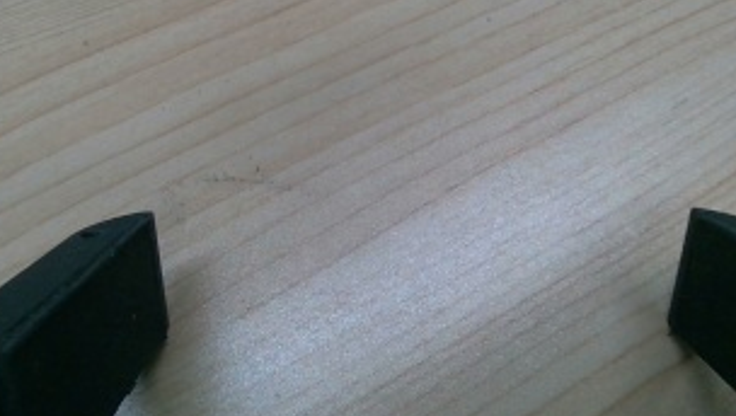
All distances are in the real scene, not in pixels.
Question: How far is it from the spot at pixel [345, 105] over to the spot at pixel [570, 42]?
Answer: The direct distance between the spot at pixel [345, 105] and the spot at pixel [570, 42] works out to 72mm.

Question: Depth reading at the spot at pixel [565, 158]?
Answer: In this image, the depth of the spot at pixel [565, 158] is roughly 141mm.

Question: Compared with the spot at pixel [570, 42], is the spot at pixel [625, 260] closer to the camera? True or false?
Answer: true

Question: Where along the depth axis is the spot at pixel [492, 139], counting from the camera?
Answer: From the viewpoint of this photo, the spot at pixel [492, 139] is 144mm away.

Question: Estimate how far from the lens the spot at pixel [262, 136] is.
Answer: The spot at pixel [262, 136] has a depth from the camera of 143mm.

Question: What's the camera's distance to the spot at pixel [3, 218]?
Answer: The spot at pixel [3, 218] is at a depth of 133mm.

